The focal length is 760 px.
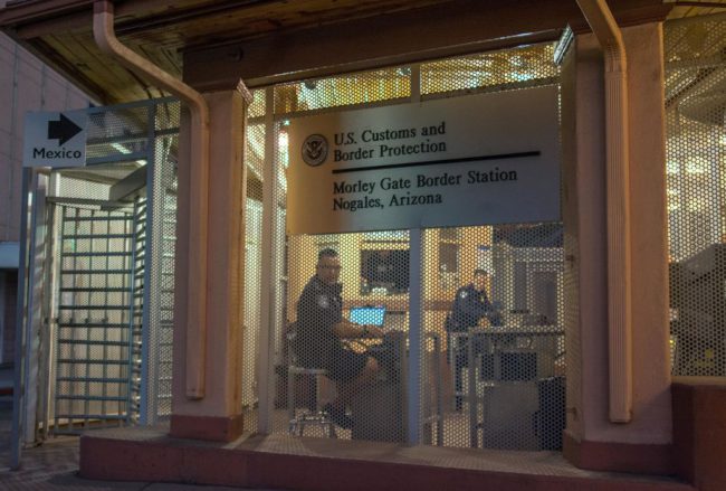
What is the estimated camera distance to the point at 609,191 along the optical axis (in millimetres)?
4637

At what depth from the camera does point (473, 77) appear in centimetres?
565

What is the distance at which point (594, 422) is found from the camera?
4.65m

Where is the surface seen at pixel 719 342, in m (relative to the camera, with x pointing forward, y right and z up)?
(4.79, 2.25, -0.61)

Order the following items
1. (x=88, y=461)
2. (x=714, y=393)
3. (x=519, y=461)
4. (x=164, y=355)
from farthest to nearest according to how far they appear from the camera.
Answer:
(x=164, y=355) > (x=88, y=461) > (x=519, y=461) > (x=714, y=393)

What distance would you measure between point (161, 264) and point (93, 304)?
1.85 metres

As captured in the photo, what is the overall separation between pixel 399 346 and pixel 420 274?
1.84 ft

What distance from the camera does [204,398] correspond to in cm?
589

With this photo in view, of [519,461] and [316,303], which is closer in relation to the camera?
[519,461]

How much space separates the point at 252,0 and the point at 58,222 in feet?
11.6

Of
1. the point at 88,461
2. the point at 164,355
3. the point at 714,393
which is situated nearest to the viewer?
the point at 714,393

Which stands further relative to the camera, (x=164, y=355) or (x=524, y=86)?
(x=164, y=355)

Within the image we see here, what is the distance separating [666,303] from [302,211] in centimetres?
283

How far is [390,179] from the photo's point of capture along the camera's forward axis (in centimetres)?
575

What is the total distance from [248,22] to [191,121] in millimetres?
924

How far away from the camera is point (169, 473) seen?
5625 millimetres

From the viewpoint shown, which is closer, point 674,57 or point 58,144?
point 674,57

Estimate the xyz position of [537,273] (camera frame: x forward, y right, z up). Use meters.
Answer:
(5.30, 1.22, -0.19)

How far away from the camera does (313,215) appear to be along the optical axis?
6039 millimetres

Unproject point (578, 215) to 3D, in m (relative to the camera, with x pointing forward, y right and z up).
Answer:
(4.82, 1.36, 0.19)

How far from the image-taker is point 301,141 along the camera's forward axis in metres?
6.19

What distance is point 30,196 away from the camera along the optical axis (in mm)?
7012

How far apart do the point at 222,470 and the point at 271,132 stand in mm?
2690
